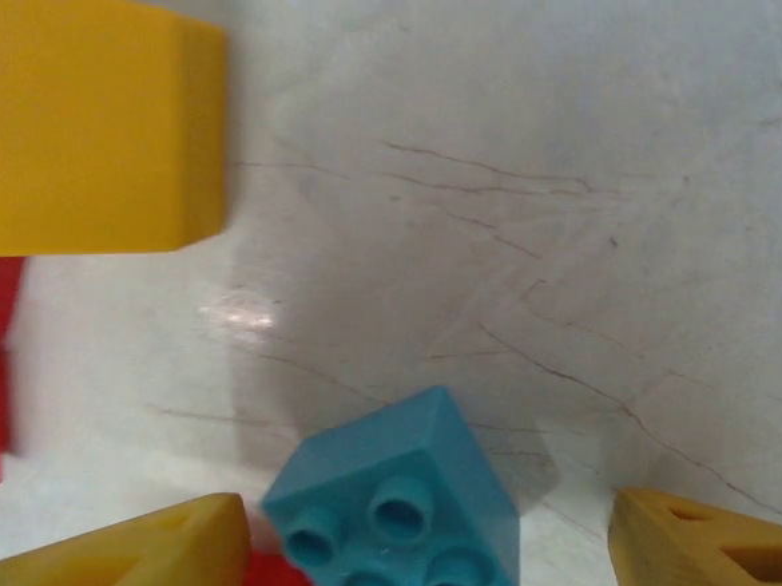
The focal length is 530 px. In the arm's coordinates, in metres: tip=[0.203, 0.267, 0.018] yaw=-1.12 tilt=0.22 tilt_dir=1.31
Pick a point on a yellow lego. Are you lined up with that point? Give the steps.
Yellow lego: pixel (106, 129)
Spot straight below the gripper: (427, 521)
Offset right in the image ≈ -0.038 m
Offset up in the image ≈ 0.065 m
Image right, in the arm's axes = (cos(yaw), sin(yaw)) = (cos(-1.12), sin(-1.12)) = (0.436, -0.900)
Image up, in the arm's axes = (-sin(yaw), cos(yaw)) = (0.900, 0.436)
Move = offset right * image right + offset up * image up = -0.038 * (0.436, -0.900) + 0.065 * (0.900, 0.436) = (0.042, 0.063) m
New position = tip + move = (0.203, 0.267) + (0.042, 0.063) = (0.245, 0.330) m
Length of the move = sqrt(0.042^2 + 0.063^2) = 0.076 m
Lined up (within 0.02 m)? 0.076 >= 0.02, so no
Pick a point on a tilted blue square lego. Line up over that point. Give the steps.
Tilted blue square lego: pixel (400, 529)
Spot straight below the gripper: (427, 521)
Offset right in the image ≈ -0.001 m
Offset up in the image ≈ 0.009 m
Image right, in the arm's axes = (cos(yaw), sin(yaw)) = (cos(-1.12), sin(-1.12)) = (0.436, -0.900)
Image up, in the arm's axes = (-sin(yaw), cos(yaw)) = (0.900, 0.436)
Move = offset right * image right + offset up * image up = -0.001 * (0.436, -0.900) + 0.009 * (0.900, 0.436) = (0.008, 0.005) m
New position = tip + move = (0.203, 0.267) + (0.008, 0.005) = (0.211, 0.272) m
Length of the move = sqrt(0.008^2 + 0.005^2) = 0.009 m
Already lined up (within 0.02 m)? 0.009 < 0.02, so yes
